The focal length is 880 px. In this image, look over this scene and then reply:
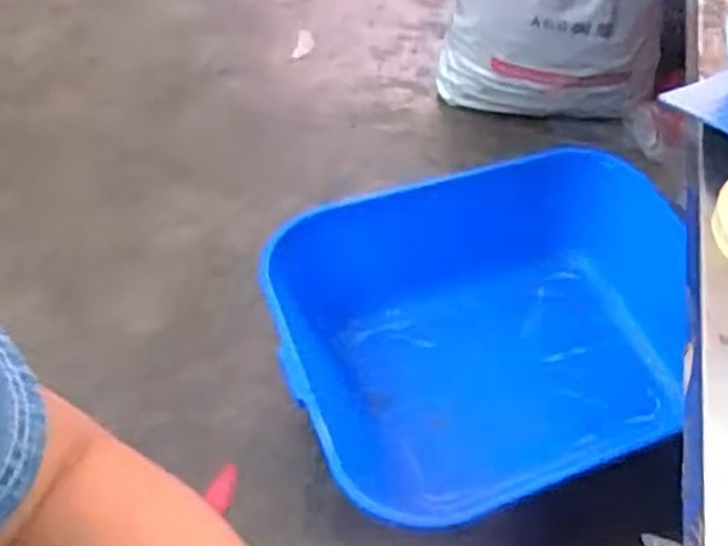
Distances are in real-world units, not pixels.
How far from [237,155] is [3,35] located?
2.008 ft

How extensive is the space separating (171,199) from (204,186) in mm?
58

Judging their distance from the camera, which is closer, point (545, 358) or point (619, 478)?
point (619, 478)

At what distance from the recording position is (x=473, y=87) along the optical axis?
1.709 meters

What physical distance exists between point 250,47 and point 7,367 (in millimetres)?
1605

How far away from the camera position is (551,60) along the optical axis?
1559 millimetres

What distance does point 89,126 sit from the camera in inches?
66.03

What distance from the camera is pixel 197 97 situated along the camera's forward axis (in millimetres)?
1676

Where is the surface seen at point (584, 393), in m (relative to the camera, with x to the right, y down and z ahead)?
(0.323, 0.176, 1.257)

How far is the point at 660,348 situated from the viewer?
133.5 cm

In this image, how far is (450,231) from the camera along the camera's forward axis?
1.371m

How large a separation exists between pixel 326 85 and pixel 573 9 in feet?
1.850

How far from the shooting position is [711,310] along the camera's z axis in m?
0.453

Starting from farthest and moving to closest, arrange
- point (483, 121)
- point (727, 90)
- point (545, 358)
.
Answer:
1. point (483, 121)
2. point (545, 358)
3. point (727, 90)

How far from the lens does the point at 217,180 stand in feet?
5.225

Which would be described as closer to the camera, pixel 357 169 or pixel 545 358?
pixel 545 358

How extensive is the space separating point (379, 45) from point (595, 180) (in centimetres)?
70.7

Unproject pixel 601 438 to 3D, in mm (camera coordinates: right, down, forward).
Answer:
(335, 233, 1209)

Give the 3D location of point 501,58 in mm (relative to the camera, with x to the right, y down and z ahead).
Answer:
(258, -400, 1603)

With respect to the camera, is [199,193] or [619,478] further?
[199,193]

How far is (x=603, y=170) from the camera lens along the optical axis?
1.365 metres

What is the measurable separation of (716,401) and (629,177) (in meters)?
0.986

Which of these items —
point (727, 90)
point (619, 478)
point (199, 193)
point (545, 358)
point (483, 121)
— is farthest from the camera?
point (483, 121)
